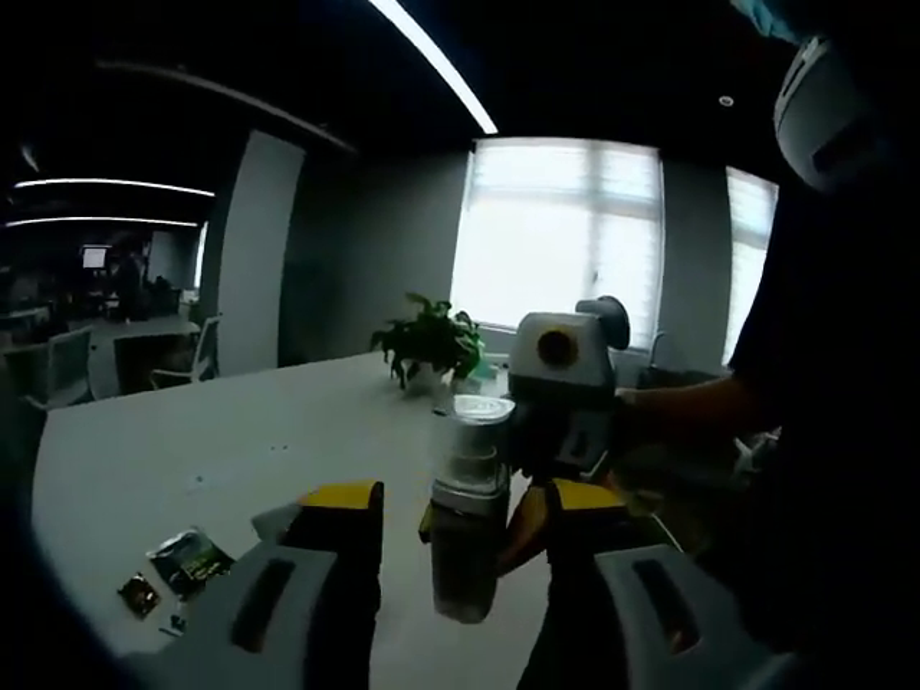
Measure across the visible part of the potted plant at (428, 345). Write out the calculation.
True size ≈ 33.1 cm
Endpoints: (398, 320), (465, 377)
Size in the image = √((465 − 398)² + (377 − 320)²) = 88 px
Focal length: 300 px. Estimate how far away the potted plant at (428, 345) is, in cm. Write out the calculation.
Depth = focal length × true size / size in the image = 300 × 33.1 / 88 = 112.8 cm
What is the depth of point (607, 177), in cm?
211.5
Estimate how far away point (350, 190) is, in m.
3.020
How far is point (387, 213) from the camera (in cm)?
286.1
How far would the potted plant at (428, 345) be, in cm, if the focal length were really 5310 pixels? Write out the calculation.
Depth = focal length × true size / size in the image = 5310 × 33.1 / 88 = 1997.3 cm
